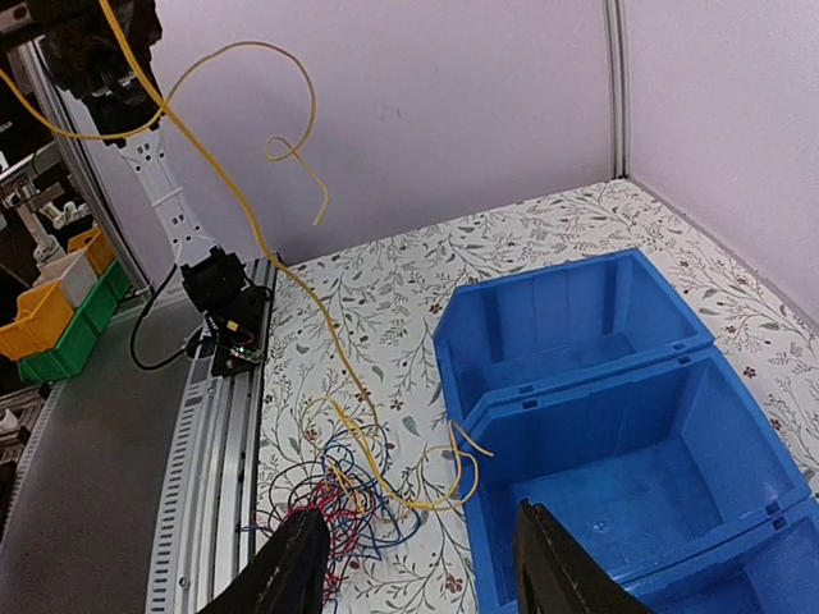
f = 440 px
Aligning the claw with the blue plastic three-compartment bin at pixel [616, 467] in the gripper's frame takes 190 millimeters to the right and 202 millimeters down.
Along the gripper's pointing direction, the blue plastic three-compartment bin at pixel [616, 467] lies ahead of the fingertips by 194 millimeters.
